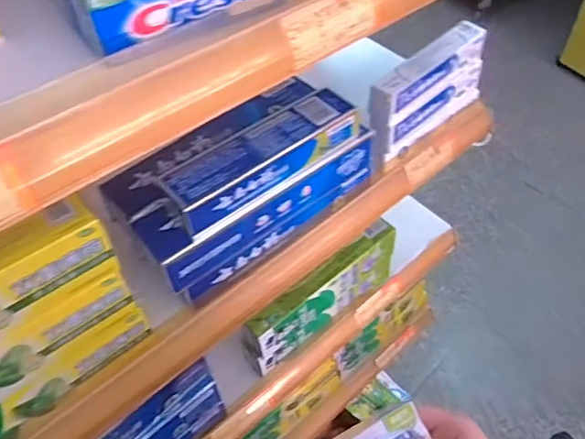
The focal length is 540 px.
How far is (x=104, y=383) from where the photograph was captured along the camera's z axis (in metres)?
0.474

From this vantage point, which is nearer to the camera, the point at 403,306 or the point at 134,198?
the point at 134,198

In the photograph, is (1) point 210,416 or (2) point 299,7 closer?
(2) point 299,7

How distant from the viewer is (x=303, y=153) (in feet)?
1.557

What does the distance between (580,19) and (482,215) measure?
3.395ft

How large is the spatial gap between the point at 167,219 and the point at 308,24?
0.644ft

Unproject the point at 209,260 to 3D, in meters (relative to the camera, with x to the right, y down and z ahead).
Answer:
(-0.069, 0.034, 0.471)

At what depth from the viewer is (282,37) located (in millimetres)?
356

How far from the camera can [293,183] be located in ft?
1.583

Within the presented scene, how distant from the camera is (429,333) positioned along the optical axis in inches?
62.95

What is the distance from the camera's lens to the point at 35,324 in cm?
38.6

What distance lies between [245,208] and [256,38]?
0.151 metres

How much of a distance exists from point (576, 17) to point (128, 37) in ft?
7.916

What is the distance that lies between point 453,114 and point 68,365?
1.569 feet

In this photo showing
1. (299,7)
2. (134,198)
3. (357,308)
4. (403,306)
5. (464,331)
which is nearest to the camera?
(299,7)

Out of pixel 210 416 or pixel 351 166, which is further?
pixel 210 416

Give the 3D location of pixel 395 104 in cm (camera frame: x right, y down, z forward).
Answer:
(10.5, -11.7, 53.4)

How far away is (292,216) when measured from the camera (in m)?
0.515

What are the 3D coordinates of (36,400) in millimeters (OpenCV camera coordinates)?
(-187, 133, 432)

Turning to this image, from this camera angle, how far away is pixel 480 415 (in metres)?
1.520

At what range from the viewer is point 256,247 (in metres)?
0.509

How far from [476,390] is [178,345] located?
4.194ft

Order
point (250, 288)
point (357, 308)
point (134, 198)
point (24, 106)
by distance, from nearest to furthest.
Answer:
1. point (24, 106)
2. point (134, 198)
3. point (250, 288)
4. point (357, 308)
